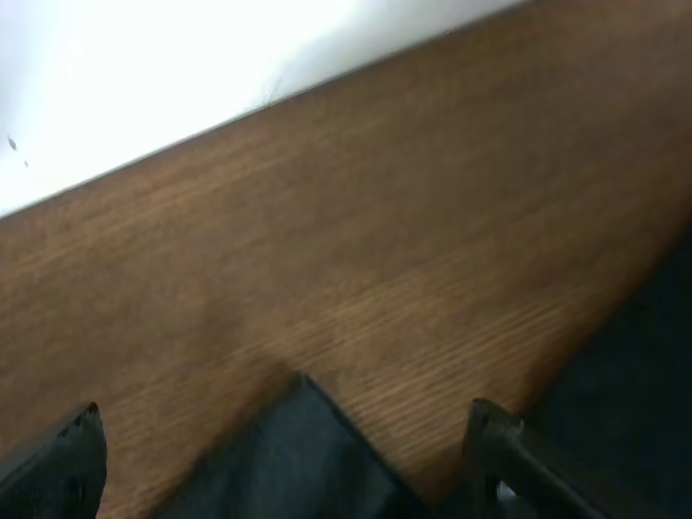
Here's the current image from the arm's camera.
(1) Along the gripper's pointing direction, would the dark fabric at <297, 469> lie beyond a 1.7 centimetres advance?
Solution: yes
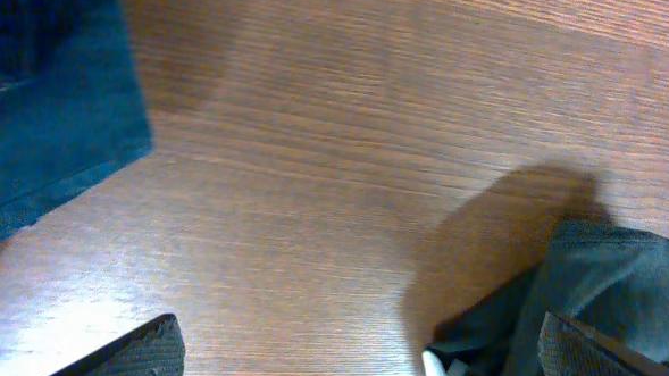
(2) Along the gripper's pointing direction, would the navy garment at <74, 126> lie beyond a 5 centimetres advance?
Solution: yes
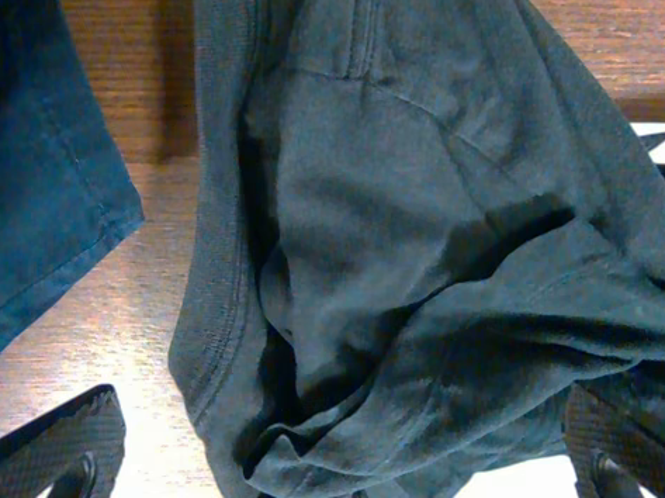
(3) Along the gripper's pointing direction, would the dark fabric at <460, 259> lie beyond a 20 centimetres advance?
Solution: no
